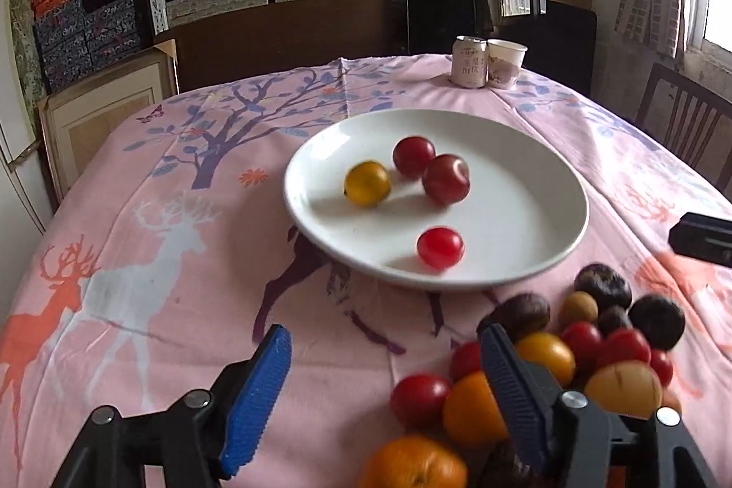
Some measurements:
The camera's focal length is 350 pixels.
Prompt: With sorted(objs, key=lambda o: -o.x), would the paper cup appear after or before a detection at the image's centre column?
Response: before

Prompt: Is the paper cup neither left of the centre nor in the exact middle of the photo?
Response: yes

Prompt: Suppose a depth sensor's output is colored so far things are bright and near things are dark. Which of the yellow fruit near [366, 182] or the paper cup shows up brighter?
Response: the paper cup

Prompt: Is the sign of range_to(the red cherry tomato near [439, 247]) minus range_to(the paper cup) positive or negative?
Response: negative

Prompt: Going from the bottom of the image toward the top, which do you get to later: the yellow fruit near [366, 182] or the paper cup?
Response: the paper cup

Prompt: If the photo were a map with north at the top, would the red cherry tomato near [439, 247] be south of the paper cup?
Response: yes

